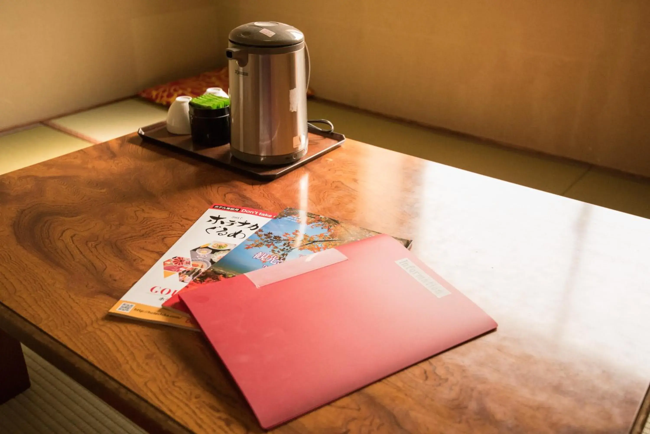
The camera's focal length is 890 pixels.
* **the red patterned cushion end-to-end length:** 53 cm
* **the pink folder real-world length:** 32 cm
